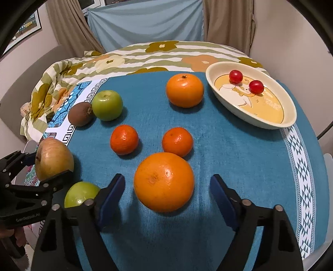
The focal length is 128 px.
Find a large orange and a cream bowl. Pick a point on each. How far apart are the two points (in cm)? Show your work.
Large orange: pixel (164, 181), depth ≈ 9.9 cm
Cream bowl: pixel (252, 106), depth ≈ 18.7 cm
Gap in the image plane ≈ 18.5 cm
Depth gap = 18.7 - 9.9 = 8.8 cm
Distance = √(gap in the image plane² + depth gap²) = √(18.5² + 8.8²) = 20.5 cm
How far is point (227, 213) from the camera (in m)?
0.07
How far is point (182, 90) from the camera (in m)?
0.17
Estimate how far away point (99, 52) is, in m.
1.12
